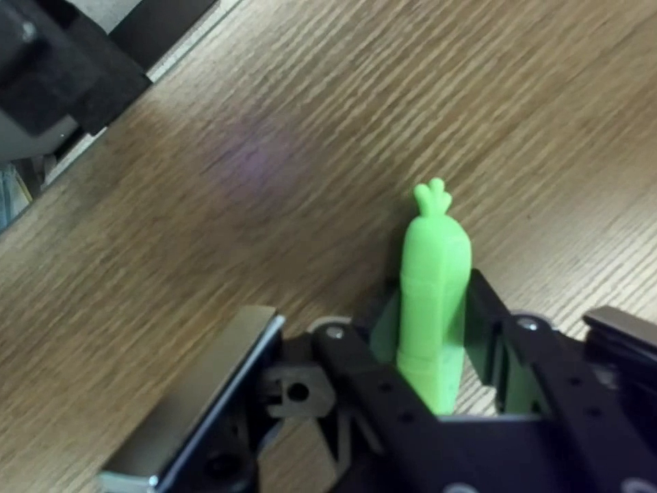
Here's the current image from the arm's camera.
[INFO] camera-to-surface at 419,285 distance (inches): 6.1
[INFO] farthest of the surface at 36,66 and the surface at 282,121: surface at 282,121
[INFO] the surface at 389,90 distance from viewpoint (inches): 6.1
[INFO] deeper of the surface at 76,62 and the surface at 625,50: surface at 625,50
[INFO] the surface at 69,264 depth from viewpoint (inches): 5.9
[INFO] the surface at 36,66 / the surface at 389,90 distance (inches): 3.8
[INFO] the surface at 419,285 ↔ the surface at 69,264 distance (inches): 4.1
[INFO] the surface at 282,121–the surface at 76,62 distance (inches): 2.6
